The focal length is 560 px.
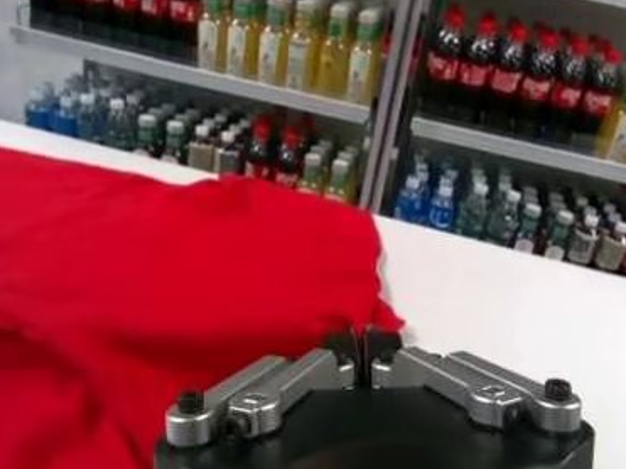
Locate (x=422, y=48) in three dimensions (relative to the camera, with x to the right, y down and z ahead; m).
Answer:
(0.238, -0.401, 1.199)

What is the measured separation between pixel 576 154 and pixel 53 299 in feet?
3.86

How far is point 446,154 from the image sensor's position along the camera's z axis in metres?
1.54

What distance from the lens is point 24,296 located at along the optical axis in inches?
14.07

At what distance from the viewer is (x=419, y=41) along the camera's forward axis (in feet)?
3.83

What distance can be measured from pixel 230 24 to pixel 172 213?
3.228 feet

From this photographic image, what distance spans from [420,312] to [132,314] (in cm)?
19.6

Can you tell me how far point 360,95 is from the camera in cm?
132.3

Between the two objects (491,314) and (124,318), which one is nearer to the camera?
(124,318)

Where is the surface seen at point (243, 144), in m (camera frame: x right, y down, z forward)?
(-0.171, -0.229, 1.463)

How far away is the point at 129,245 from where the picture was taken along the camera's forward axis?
0.43 m

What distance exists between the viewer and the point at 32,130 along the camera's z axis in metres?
0.61

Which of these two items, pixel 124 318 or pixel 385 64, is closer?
pixel 124 318

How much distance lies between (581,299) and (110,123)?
1.33 metres

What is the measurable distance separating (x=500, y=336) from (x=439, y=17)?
100.9 cm

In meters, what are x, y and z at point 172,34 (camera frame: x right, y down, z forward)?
(-0.331, -0.479, 1.402)

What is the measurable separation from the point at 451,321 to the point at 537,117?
102.0cm

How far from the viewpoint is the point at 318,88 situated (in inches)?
53.66

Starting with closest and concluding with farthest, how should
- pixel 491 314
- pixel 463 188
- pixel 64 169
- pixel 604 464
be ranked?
pixel 604 464 → pixel 491 314 → pixel 64 169 → pixel 463 188

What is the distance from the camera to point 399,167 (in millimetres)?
1327

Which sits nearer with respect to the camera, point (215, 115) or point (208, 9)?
point (208, 9)

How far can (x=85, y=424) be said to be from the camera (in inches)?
10.98

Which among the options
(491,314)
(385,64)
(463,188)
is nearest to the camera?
(491,314)
